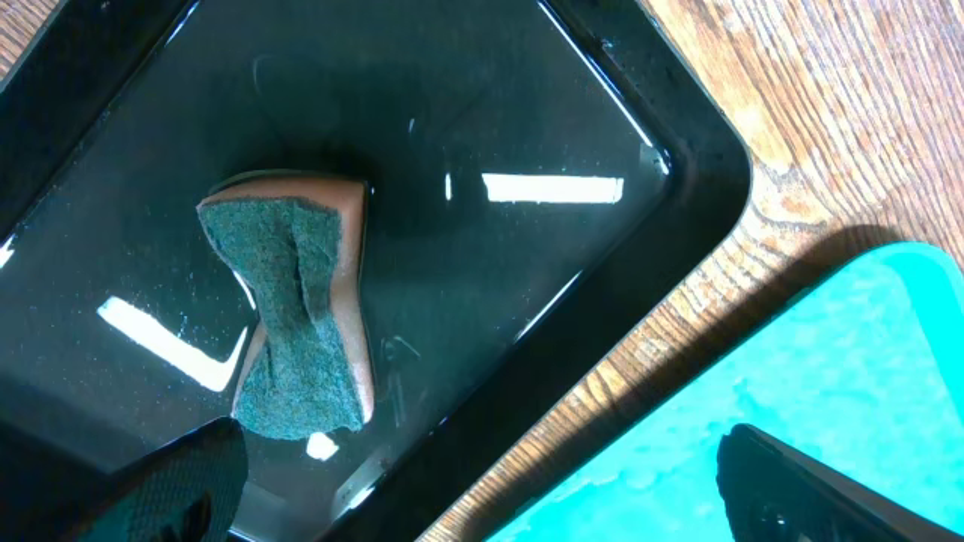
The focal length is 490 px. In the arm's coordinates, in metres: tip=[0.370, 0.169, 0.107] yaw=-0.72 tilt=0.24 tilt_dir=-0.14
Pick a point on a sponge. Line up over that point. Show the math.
Sponge: at (282, 225)
Going straight down, the gripper lands at: (429, 269)
Gap right in the picture ≈ -0.048 m
Gap up in the picture ≈ 0.026 m
Picture right, in the arm's axes = (cos(yaw), sin(yaw)) = (cos(-0.72), sin(-0.72)) = (0.752, -0.659)
Picture up, in the arm's axes = (-sin(yaw), cos(yaw)) = (0.659, 0.752)
Move = gap right · picture right + gap up · picture up = -0.048 · (0.752, -0.659) + 0.026 · (0.659, 0.752) = (-0.019, 0.051) m
Target = tip + move = (0.370, 0.169) + (-0.019, 0.051) = (0.351, 0.220) m
Distance to move = √((-0.019)² + 0.051²) = 0.054 m
Lined up already (within 0.02 m)? 0.054 ≥ 0.02, so no
